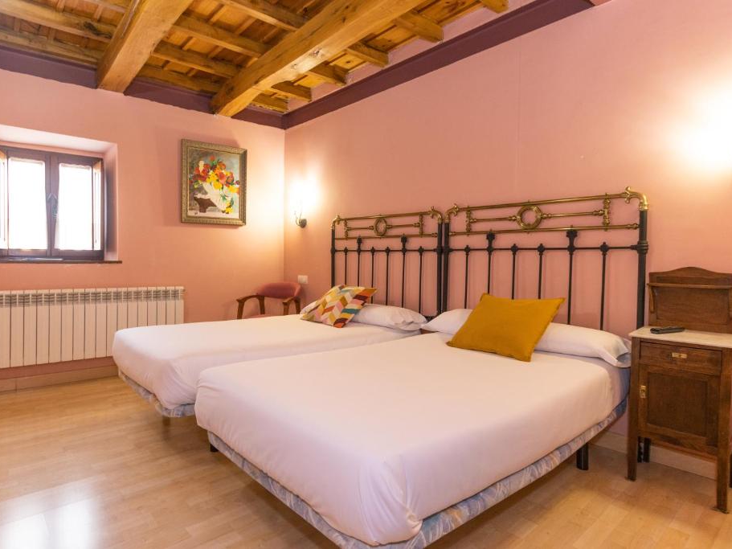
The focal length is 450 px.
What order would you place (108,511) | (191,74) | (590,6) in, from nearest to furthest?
(108,511) → (590,6) → (191,74)

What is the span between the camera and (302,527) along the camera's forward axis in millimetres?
1823

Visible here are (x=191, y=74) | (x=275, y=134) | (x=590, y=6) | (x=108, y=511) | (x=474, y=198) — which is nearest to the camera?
(x=108, y=511)

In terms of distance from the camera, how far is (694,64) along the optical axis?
7.69 feet

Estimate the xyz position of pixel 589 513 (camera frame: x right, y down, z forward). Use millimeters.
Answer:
(966, 1033, 1961)

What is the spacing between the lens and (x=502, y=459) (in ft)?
4.93

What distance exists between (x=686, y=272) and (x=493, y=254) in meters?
1.13

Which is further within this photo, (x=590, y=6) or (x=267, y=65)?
(x=267, y=65)

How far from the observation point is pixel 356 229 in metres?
4.19

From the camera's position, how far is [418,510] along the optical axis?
1.26 metres

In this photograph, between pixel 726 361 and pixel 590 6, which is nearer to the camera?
pixel 726 361

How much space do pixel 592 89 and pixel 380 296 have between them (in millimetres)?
2216

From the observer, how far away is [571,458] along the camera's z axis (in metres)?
2.51

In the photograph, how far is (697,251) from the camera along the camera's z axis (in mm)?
2347

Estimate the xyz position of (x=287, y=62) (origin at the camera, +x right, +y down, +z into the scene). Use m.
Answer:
(-0.59, -1.59, 3.34)

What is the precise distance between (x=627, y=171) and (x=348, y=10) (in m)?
1.92

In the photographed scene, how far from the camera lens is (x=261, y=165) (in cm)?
485

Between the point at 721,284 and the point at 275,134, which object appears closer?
the point at 721,284

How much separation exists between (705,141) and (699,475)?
171cm

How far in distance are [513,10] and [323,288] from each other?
286 centimetres

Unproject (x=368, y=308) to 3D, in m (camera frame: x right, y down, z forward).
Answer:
(0.02, 0.27, 3.57)

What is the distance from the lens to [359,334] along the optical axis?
123 inches

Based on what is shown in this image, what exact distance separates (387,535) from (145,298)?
11.7 feet
